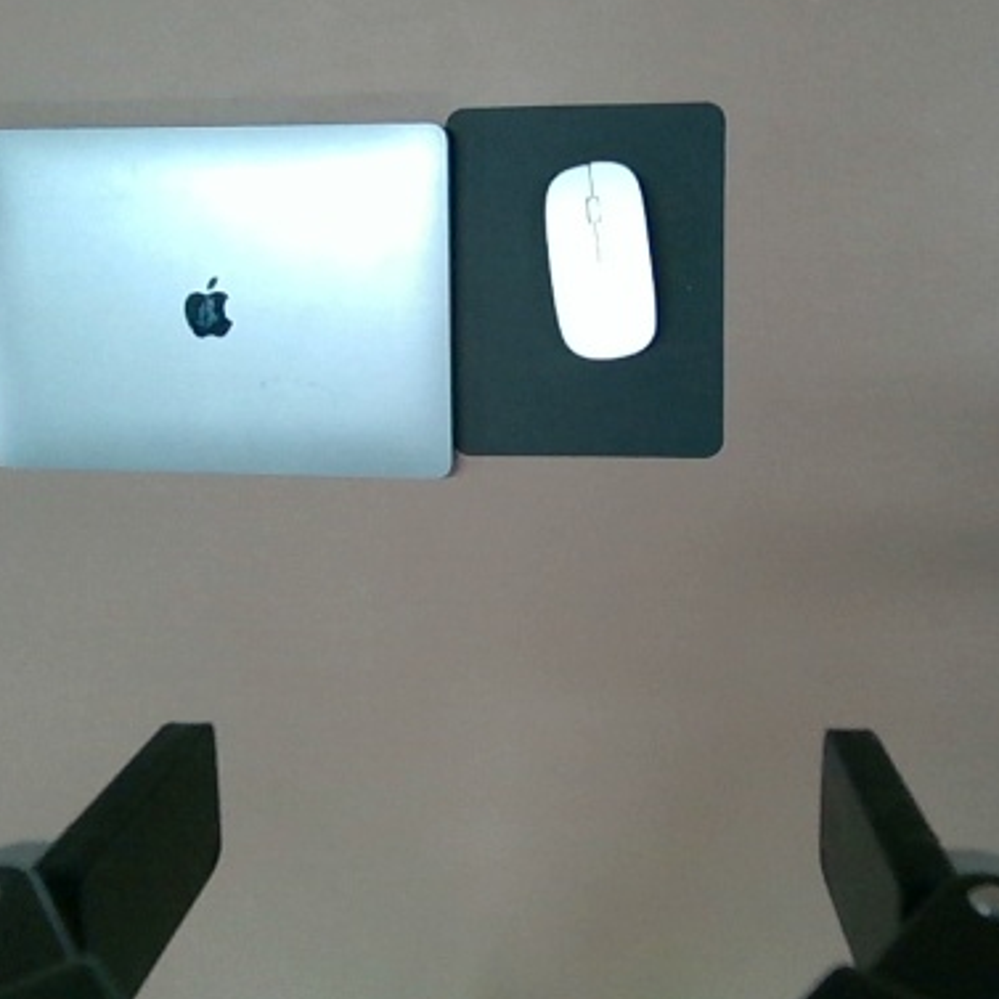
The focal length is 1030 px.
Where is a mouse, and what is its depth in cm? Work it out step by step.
Position in the image: (602, 258)
Endpoints: (589, 162), (611, 357)
Span in the image = √((611 − 589)² + (357 − 162)²) = 196 px
Real span ≈ 11.3 cm
Depth = focal length × real span ÷ span in the image = 1030 × 11.3 ÷ 196 = 59.4 cm
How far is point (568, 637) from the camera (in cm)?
64.5
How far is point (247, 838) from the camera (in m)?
0.683
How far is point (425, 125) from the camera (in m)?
0.600
